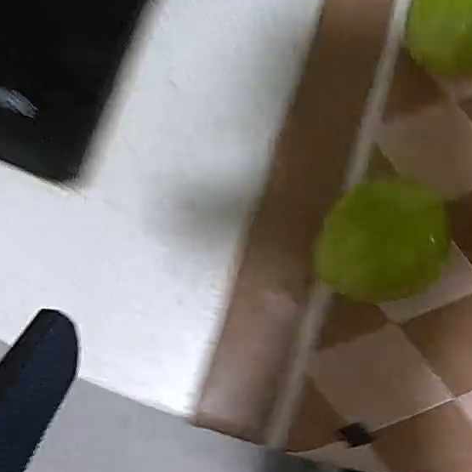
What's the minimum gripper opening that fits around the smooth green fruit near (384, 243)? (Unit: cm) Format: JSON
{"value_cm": 5.6}
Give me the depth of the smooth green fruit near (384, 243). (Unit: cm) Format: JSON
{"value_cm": 20.3}
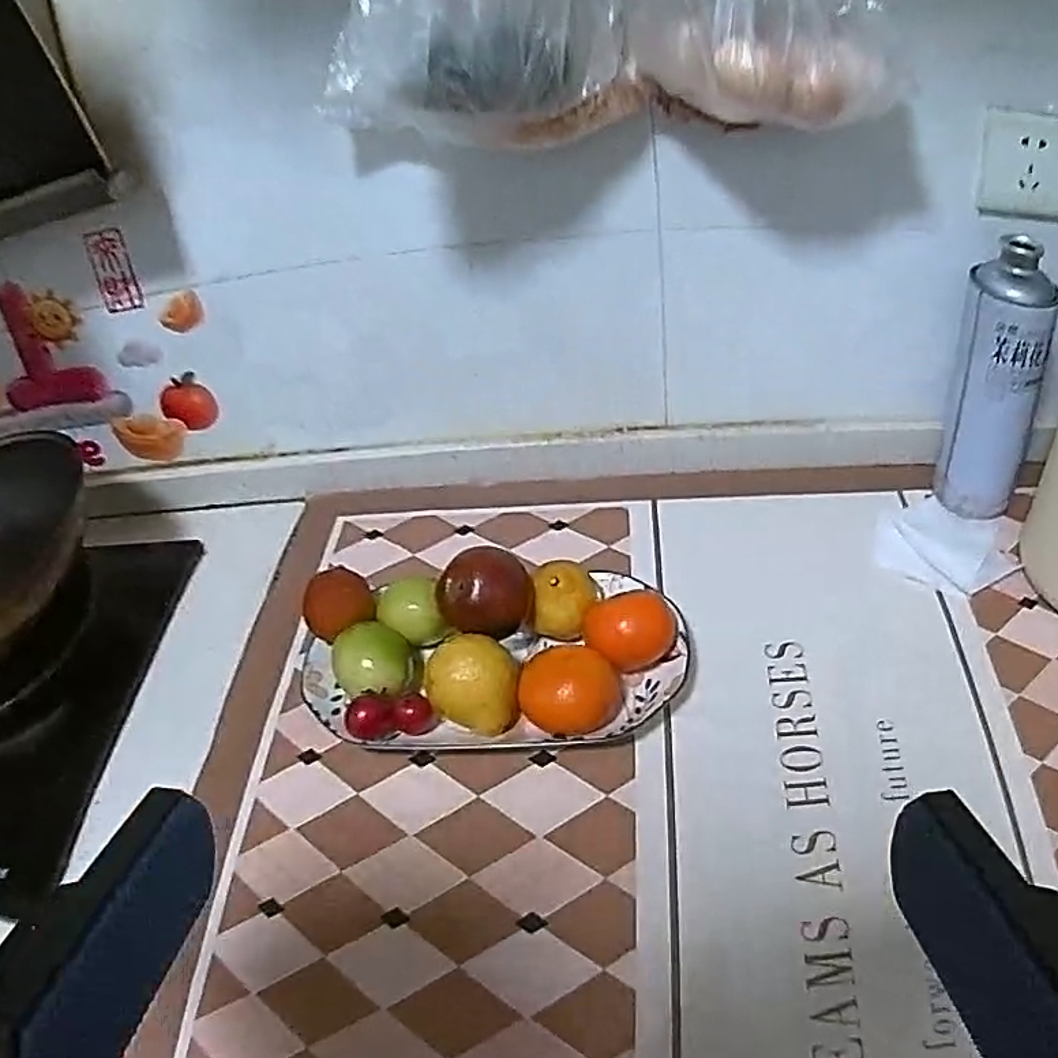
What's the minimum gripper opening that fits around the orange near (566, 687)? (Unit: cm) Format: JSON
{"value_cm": 6.7}
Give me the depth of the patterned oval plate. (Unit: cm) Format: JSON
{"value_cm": 56.7}
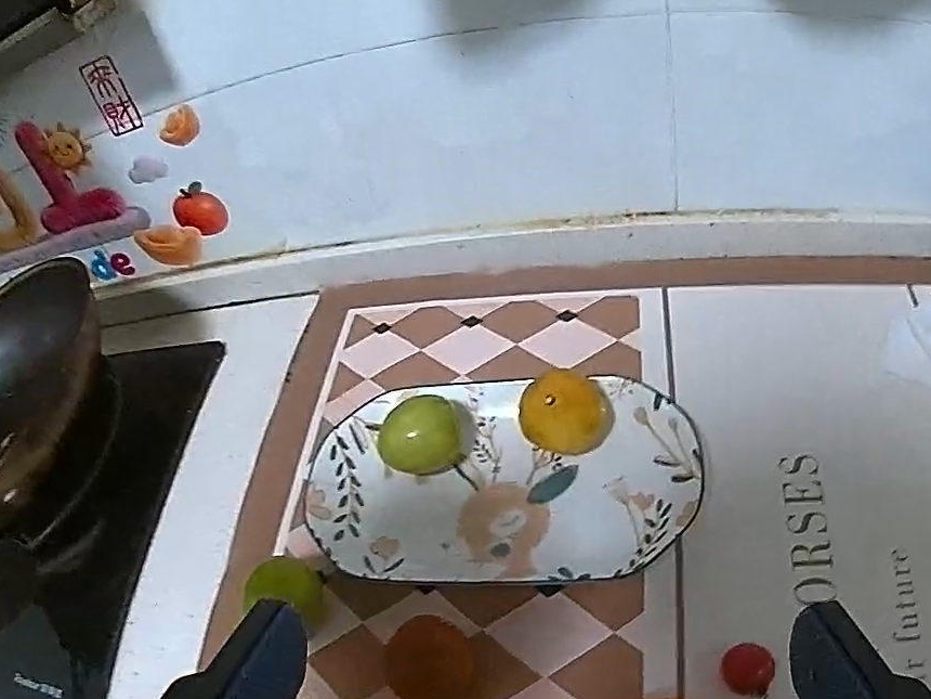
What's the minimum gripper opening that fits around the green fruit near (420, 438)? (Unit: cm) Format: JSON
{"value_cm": 5.8}
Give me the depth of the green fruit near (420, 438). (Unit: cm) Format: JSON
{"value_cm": 44.6}
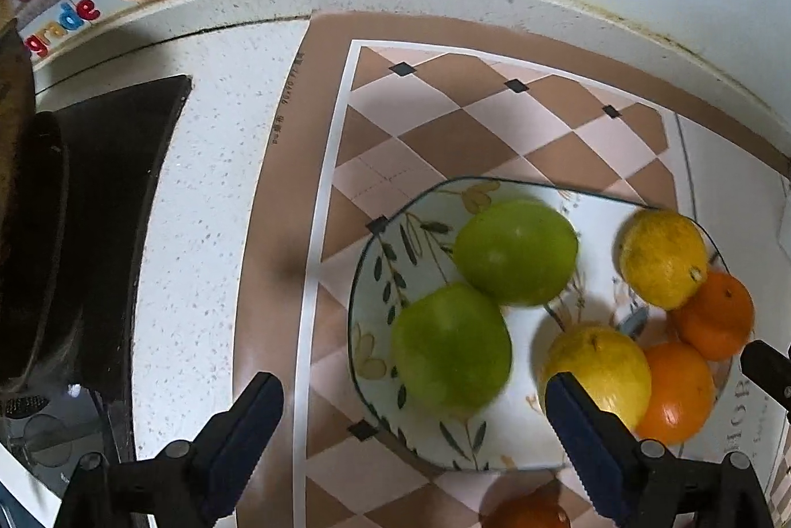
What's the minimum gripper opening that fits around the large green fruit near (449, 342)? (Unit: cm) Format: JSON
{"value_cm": 5.1}
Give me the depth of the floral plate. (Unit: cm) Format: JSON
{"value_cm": 18.7}
